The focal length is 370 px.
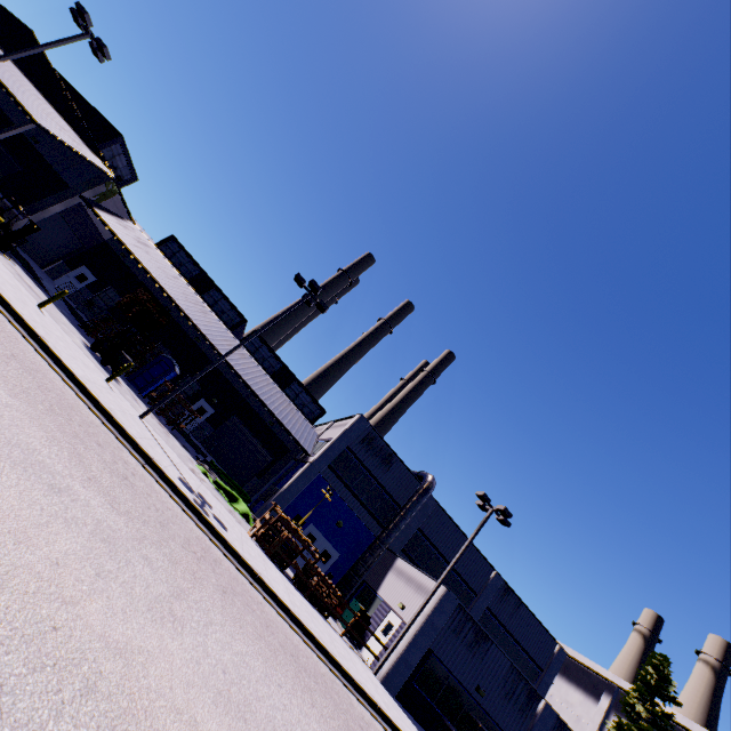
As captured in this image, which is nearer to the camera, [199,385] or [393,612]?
[393,612]

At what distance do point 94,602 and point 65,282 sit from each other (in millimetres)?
30262

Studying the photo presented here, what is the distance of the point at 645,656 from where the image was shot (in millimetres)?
47844

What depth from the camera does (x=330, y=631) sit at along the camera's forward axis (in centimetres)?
1555

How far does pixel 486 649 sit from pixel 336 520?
11080mm

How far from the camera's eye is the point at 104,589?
15.3 feet

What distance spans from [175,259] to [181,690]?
123ft

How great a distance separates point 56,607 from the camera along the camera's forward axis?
3.73 m

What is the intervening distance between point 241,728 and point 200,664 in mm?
976

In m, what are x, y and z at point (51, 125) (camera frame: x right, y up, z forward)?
(-18.56, 14.24, 21.64)

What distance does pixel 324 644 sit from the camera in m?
12.1

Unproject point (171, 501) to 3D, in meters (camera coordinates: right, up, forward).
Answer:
(-5.71, -4.02, 10.77)

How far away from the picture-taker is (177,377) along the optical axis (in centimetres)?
3023

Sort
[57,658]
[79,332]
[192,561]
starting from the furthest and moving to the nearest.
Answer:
[79,332], [192,561], [57,658]

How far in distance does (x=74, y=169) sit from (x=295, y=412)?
2341cm

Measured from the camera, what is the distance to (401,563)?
23094mm

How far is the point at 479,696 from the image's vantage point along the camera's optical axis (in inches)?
704

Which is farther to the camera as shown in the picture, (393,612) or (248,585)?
(393,612)

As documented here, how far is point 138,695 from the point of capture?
3775 mm

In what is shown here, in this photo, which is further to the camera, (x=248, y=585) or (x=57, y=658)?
(x=248, y=585)

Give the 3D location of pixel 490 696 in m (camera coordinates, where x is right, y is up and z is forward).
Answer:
(6.18, -16.34, 18.06)

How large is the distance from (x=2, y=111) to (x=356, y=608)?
39.0 meters

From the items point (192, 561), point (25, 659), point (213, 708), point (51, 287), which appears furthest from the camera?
point (51, 287)
